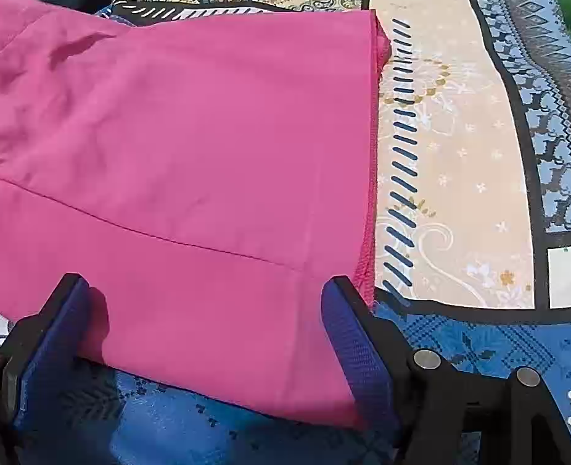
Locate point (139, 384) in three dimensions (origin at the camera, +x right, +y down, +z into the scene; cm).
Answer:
(-4.0, 4.6, 10.0)

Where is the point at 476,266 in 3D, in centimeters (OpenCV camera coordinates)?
(8.3, 1.6, 15.0)

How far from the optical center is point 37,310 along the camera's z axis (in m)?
0.098

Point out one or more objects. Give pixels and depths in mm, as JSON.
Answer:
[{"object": "pants", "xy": [154, 161], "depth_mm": 143}]

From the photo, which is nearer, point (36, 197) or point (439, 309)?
point (36, 197)

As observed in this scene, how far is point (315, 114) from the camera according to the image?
6.87 inches

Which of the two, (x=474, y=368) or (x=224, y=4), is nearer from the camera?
(x=474, y=368)

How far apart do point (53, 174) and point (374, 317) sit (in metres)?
0.126

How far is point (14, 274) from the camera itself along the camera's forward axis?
0.103m

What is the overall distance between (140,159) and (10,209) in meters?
0.056

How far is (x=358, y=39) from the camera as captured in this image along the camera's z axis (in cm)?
21.5

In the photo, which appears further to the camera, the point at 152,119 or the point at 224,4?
the point at 224,4

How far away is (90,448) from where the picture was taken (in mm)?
83

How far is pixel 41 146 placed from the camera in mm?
133

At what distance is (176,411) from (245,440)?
2.2 centimetres

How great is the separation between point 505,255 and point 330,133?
9.8cm

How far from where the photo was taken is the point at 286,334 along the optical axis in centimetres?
11.6

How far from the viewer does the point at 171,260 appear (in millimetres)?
123
